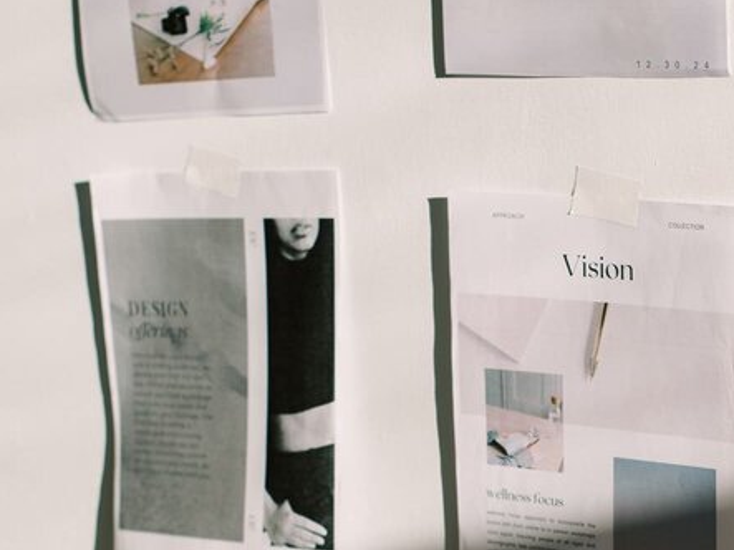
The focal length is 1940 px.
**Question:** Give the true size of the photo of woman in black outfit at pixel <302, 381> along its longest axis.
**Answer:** I'd say 0.22 metres.

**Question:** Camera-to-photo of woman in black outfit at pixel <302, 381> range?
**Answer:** Estimated at 1.31 metres.

